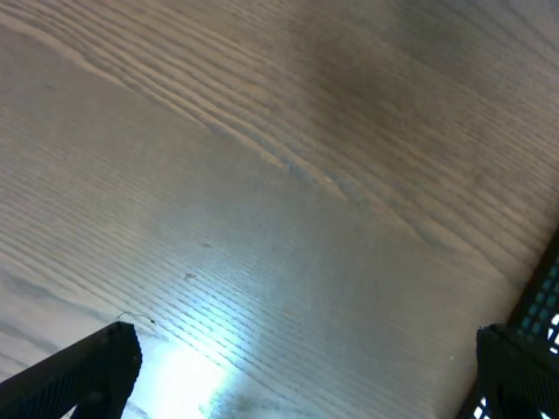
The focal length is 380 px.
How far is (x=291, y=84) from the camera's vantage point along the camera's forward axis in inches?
13.14

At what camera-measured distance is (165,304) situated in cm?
33.8

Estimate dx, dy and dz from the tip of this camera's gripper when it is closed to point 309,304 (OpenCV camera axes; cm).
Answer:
(2.2, 5.0, 23.8)

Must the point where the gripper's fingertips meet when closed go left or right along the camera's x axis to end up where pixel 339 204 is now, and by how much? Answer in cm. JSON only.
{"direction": "right", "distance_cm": 4.8}

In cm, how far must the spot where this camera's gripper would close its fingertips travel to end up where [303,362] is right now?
25.9

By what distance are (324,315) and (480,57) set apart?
0.270 metres

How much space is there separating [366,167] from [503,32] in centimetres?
17.5

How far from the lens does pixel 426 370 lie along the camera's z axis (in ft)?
1.078

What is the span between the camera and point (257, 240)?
33.5 centimetres

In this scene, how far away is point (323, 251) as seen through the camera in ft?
1.091

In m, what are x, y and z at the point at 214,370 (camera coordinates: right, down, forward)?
(-0.057, 0.142, 0.336)

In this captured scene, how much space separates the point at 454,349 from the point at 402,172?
165 millimetres

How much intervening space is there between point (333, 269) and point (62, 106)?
0.913ft

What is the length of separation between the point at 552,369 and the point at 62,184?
36.9 cm

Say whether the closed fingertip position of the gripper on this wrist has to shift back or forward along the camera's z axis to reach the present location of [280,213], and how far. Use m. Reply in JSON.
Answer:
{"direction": "forward", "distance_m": 0.239}

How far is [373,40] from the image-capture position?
13.03 inches

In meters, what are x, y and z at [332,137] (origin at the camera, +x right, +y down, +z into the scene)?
(0.047, -0.063, 0.332)

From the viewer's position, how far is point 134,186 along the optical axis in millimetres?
339

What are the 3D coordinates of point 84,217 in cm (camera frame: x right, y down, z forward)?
(-17.0, 0.7, 34.1)

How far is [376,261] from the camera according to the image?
330 mm

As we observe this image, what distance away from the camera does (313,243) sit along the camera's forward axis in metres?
0.333

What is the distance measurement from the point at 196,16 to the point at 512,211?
1.086 ft
